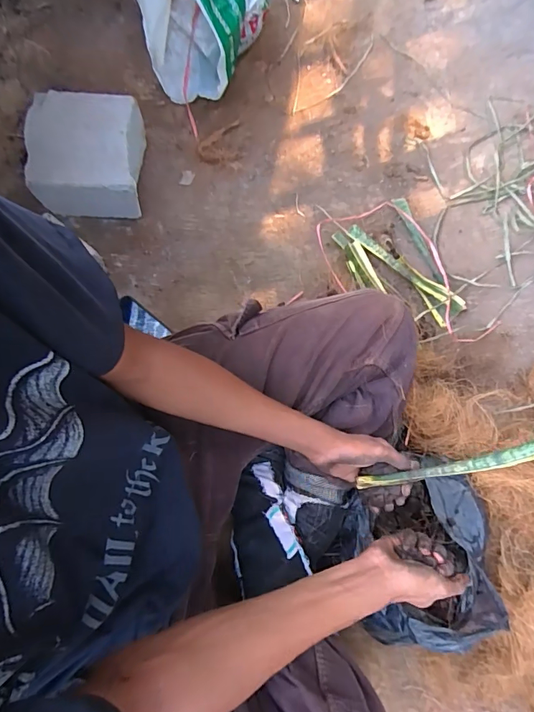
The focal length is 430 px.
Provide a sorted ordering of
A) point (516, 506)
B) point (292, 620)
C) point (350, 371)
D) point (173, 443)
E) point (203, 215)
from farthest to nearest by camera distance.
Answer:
point (203, 215) > point (516, 506) > point (350, 371) > point (173, 443) > point (292, 620)

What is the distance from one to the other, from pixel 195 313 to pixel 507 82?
33.17 inches

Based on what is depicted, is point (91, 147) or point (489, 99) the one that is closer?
point (91, 147)

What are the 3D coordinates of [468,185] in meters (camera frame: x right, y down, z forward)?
(0.409, -0.346, 0.846)

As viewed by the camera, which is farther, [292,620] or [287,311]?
[287,311]

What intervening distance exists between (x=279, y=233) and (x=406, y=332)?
1.204ft

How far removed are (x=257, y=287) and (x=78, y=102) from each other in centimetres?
46.2

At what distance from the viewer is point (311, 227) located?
819 millimetres

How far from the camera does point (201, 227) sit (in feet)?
2.730

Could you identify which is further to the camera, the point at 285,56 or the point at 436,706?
the point at 285,56

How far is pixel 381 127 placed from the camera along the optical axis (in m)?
0.883

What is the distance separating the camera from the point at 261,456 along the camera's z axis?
63.4 cm

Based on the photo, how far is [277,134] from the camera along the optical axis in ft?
2.886

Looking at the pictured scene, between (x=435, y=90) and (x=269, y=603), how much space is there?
1.022 meters

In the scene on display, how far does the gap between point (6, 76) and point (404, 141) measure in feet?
2.747

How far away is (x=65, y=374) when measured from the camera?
13.24 inches

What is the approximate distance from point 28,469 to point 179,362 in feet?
0.563

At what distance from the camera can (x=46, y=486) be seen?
34.9cm

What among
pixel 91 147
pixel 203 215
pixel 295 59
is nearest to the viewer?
pixel 91 147

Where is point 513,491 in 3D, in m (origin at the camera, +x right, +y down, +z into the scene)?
(0.361, 0.198, 0.617)

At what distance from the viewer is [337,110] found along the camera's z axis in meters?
0.896

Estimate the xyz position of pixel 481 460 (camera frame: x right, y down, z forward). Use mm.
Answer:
(252, 122, 494)

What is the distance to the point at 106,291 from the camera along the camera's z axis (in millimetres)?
384
